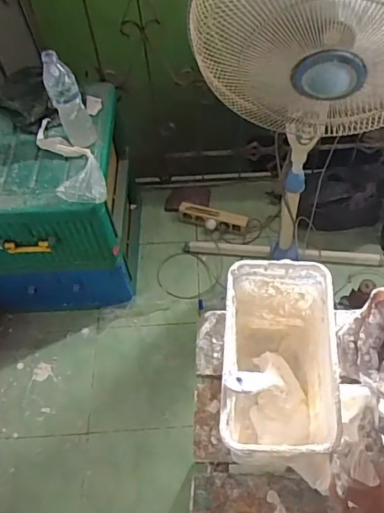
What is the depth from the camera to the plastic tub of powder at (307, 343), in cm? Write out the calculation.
Opposite edges: (281, 261), (279, 457)
Real size parallel to the image plane: about 21.6 cm
Size in the image = sqrt((281 - 279)^2 + (457 - 261)^2) = 196 px
Focal length: about 480 px
Distance from the camera = focal length * real size / size in the image = 480 * 21.6 / 196 = 52.9 cm
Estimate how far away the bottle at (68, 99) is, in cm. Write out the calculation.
Opposite edges: (47, 50), (85, 148)
Real size parallel to the image plane: about 23.1 cm
Size in the image = sqrt((85 - 47)^2 + (148 - 50)^2) = 105 px
Distance from the camera = focal length * real size / size in the image = 480 * 23.1 / 105 = 105.6 cm
